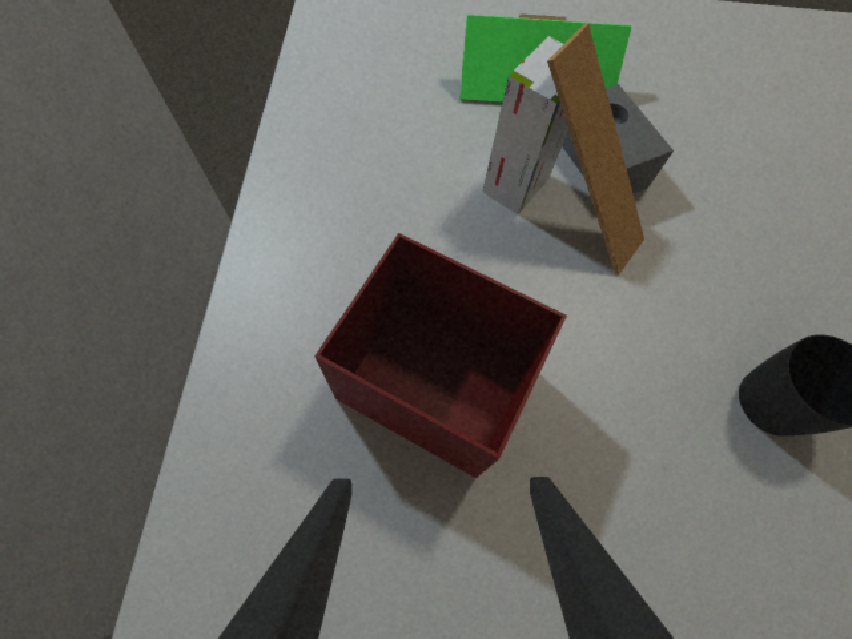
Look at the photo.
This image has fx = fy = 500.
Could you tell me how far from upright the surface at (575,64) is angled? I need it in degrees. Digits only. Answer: 38
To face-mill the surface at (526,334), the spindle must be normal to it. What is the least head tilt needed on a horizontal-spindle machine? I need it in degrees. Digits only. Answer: 0
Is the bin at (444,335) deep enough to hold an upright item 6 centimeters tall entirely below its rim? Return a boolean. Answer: True
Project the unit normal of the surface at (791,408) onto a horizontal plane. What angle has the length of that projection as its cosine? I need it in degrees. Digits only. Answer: 2
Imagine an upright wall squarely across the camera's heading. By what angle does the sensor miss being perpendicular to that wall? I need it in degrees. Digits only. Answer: 24
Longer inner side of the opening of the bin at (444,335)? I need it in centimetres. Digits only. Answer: 12
